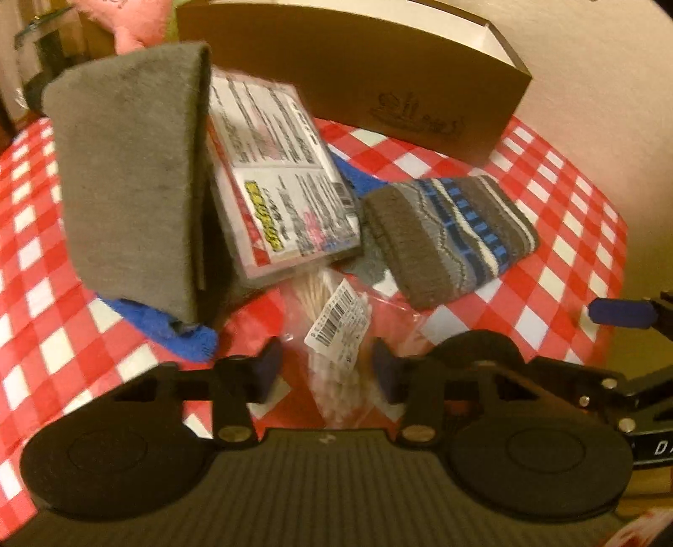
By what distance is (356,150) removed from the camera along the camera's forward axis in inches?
10.64

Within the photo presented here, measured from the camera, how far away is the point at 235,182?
14.1 cm

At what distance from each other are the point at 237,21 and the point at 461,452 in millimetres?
323

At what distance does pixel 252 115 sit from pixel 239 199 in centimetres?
6.8

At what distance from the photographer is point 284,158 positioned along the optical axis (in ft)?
0.56

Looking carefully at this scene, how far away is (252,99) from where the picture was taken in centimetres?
17.6

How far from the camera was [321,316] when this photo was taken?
5.91 inches

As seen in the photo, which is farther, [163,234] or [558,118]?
[558,118]

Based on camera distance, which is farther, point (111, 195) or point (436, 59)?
point (436, 59)

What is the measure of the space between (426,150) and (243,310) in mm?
227

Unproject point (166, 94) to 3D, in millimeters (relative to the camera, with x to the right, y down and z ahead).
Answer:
(-66, -71, 102)

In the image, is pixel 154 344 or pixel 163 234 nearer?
pixel 163 234

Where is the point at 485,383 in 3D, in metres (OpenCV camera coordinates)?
(0.046, 0.034, 0.078)

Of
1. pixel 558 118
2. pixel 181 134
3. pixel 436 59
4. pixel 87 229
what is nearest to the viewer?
pixel 181 134

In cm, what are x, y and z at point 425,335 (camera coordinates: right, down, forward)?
(6.1, 4.2, 18.7)

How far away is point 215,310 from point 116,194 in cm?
8.3

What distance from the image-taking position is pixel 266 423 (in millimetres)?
155

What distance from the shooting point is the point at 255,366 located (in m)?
0.10

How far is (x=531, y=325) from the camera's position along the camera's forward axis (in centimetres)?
19.7

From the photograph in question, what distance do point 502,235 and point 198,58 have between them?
8.82 inches

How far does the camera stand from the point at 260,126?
6.69 inches

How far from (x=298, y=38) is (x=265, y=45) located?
34 millimetres

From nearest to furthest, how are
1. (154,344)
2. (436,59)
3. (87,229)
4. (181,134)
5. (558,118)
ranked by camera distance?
(181,134), (87,229), (154,344), (436,59), (558,118)
